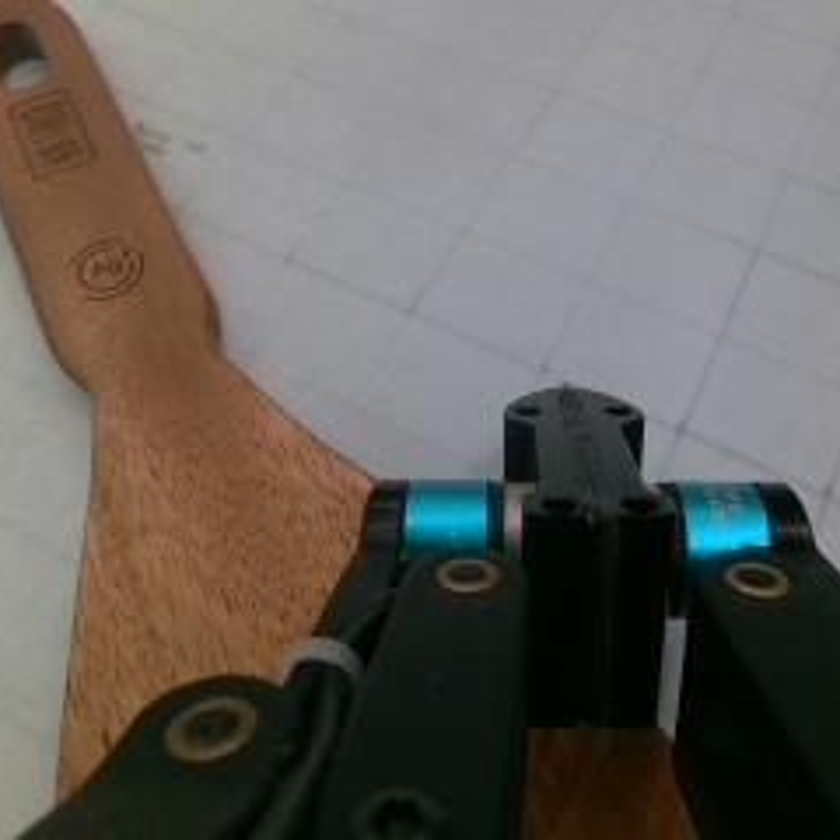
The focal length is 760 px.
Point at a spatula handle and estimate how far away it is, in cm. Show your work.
Position in the image: (120, 292)
Opposite edges: (5, 215), (141, 161)
Apparent span = √((141 - 5)² + (215 - 161)²) = 146 px
Real span ≈ 2.4 cm
Distance from the camera = focal length × real span / apparent span = 760 × 2.4 / 146 = 12.5 cm
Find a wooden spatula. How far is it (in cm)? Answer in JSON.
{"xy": [222, 509], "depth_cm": 9.5}
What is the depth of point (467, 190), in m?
0.14
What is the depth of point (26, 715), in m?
0.10
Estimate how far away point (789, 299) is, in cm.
13.0
